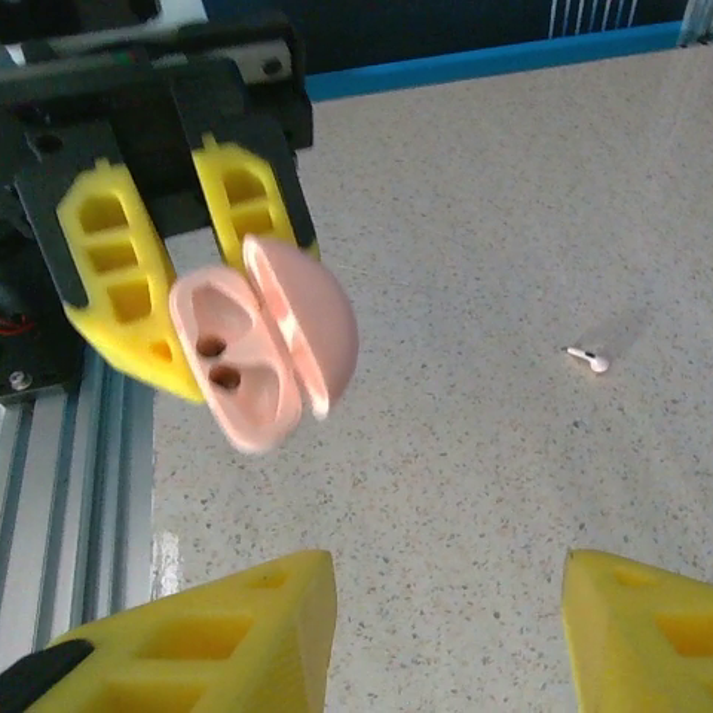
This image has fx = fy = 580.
<question>Which direction, left or right, do you sweep the earbud @ (591, 360) to get it farther from the gripper, as the camera sees it? Return JSON.</question>
<answer>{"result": "right"}</answer>
<question>Which side edge, left or right, could the earbud @ (591, 360) reach only after the longer sideways trip? Return JSON.</question>
<answer>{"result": "left"}</answer>
